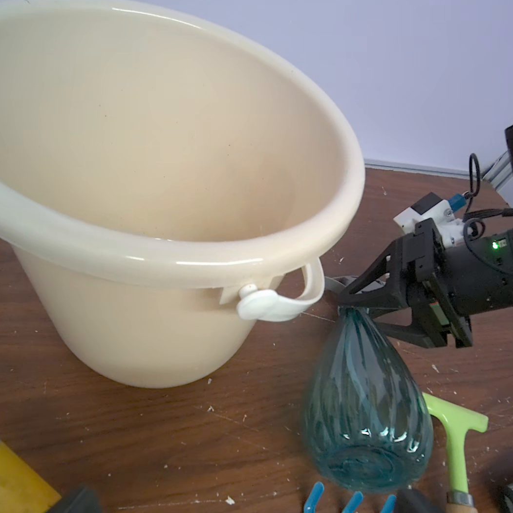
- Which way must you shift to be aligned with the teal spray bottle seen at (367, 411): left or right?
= right
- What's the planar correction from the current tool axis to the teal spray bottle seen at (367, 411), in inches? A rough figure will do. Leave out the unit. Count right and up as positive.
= (3, -3)
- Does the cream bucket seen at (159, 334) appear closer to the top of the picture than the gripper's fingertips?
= Yes.
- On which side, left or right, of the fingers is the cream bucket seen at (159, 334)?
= left
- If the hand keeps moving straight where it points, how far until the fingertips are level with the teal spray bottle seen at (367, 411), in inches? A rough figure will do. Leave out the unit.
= 4
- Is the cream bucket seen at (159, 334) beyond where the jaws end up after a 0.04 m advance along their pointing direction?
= Yes.
